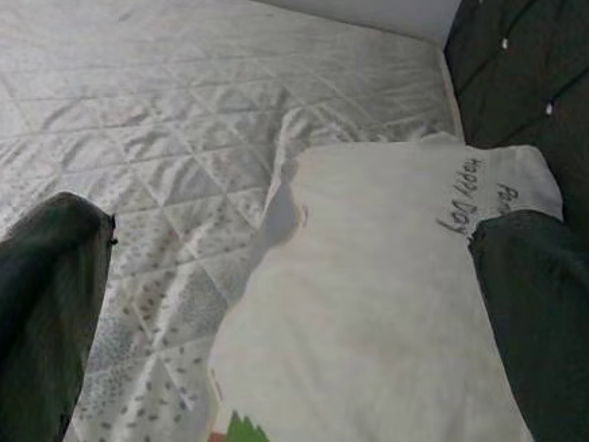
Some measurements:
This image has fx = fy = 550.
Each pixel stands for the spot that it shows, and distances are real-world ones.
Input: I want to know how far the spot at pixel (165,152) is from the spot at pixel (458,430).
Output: 58.2 centimetres
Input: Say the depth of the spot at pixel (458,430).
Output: 34.8 centimetres
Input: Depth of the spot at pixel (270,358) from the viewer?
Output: 40.6 centimetres
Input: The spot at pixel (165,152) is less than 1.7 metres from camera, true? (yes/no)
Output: yes
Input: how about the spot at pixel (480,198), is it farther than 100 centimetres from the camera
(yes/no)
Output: no
